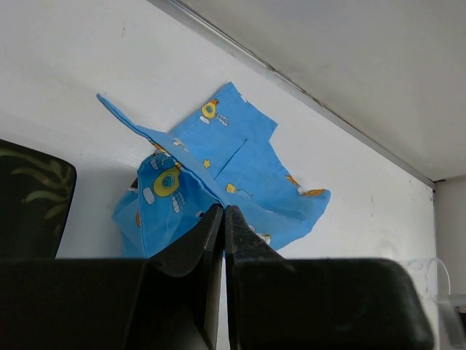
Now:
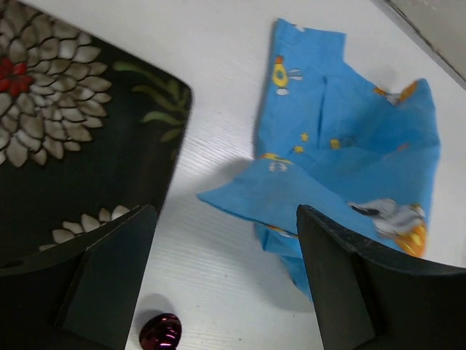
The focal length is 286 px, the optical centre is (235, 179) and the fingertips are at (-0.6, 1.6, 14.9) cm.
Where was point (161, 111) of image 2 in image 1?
[44, 190]
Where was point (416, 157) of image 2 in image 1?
[289, 221]
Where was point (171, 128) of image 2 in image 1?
[56, 204]
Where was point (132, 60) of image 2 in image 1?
[9, 145]
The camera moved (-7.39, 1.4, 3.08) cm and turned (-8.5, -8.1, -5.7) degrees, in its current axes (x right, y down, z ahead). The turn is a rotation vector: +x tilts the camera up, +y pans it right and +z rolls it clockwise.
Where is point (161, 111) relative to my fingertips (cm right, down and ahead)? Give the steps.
Match in image 1: (44, 190)
Lens distortion: small
With the camera's turn undone = (44, 190) rotated by (8.5, 8.1, 5.7) degrees = (98, 132)
Parallax in x = 98 - 161 = -63 px
Pixels from centre = 98 - 235 = -137 px
Depth = (focal length × move right - pixels from centre × move ahead) / parallax = (286 × (-7.39) - (-137) × 3.08) / (-63) = (-2113.54 - (-421.96)) / (-63) = -1691.58 / (-63) = 26.9 cm
Right of the camera = (x - centre x) × depth / focal length = (161 - 235) × 26.9 / 286 = -7.0 cm
Down from the camera = (y - centre y) × depth / focal length = (111 - 179) × 26.9 / 286 = -6.4 cm
From the fingertips = (right, down, depth) - fingertips = (-7.0, -6.4, 26.9) - (-0.6, 1.6, 14.9) = (-6.4, -8.0, 12.0) cm
If I closed now, would that point be between the fingertips? no
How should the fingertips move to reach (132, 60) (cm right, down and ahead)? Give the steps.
Match in image 1: (9, 145)
Lens distortion: small
With the camera's turn undone = (9, 145) rotated by (8.5, 8.1, 5.7) degrees = (68, 87)
Parallax in x = 68 - 132 = -64 px
Pixels from centre = 68 - 235 = -167 px
Depth = (focal length × move right - pixels from centre × move ahead) / parallax = (286 × (-7.39) - (-167) × 3.08) / (-64) = (-2113.54 - (-514.36)) / (-64) = -1599.18 / (-64) = 25.0 cm
Right of the camera = (x - centre x) × depth / focal length = (132 - 235) × 25.0 / 286 = -9.0 cm
Down from the camera = (y - centre y) × depth / focal length = (60 - 179) × 25.0 / 286 = -10.4 cm
From the fingertips = (right, down, depth) - fingertips = (-9.0, -10.4, 25.0) - (-0.6, 1.6, 14.9) = (-8.4, -12.0, 10.1) cm
If I closed now, would that point be between the fingertips? no
